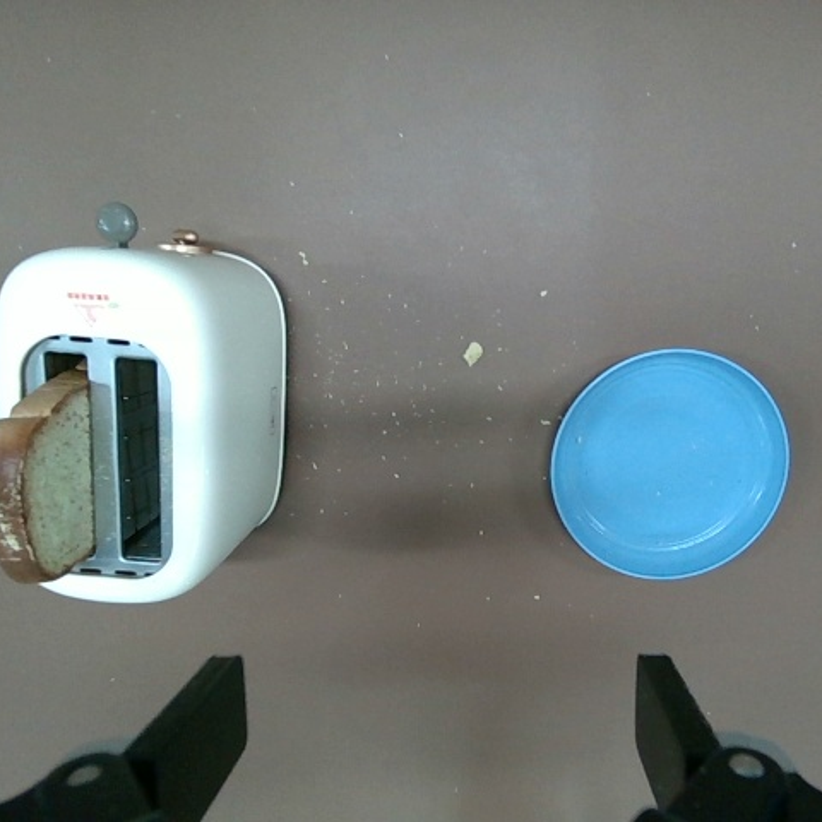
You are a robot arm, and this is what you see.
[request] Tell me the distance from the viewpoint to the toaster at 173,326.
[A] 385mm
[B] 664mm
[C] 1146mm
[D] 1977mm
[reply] A
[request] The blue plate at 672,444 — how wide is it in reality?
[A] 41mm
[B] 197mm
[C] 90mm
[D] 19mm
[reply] B
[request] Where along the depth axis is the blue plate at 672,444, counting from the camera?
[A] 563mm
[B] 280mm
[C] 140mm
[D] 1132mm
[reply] A
